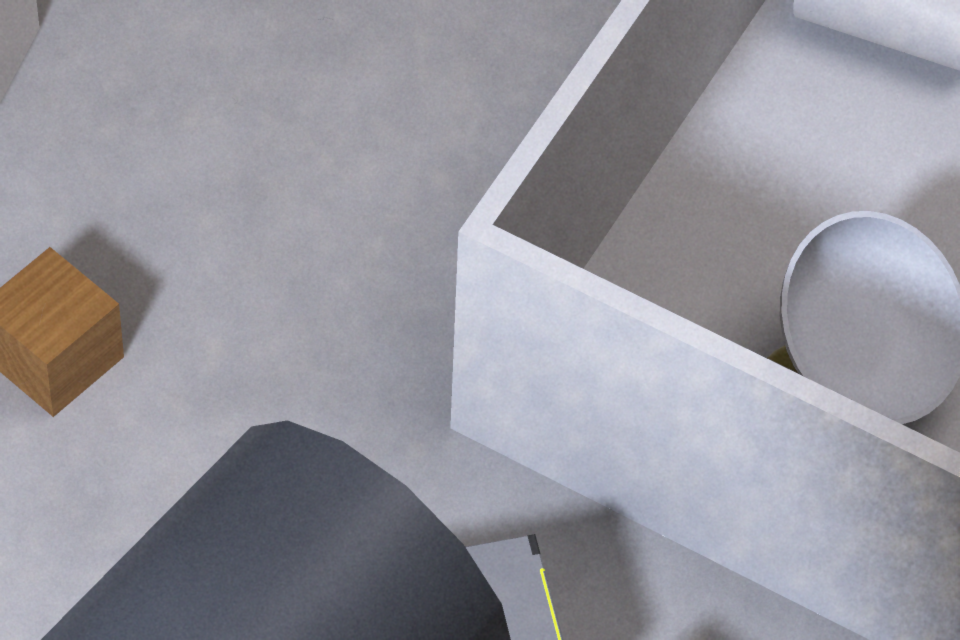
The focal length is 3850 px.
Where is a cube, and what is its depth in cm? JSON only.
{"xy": [56, 331], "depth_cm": 184.5}
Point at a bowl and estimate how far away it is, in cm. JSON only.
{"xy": [873, 314], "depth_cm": 186.9}
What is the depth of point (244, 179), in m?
1.955
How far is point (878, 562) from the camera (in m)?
1.762
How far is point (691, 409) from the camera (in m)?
1.746
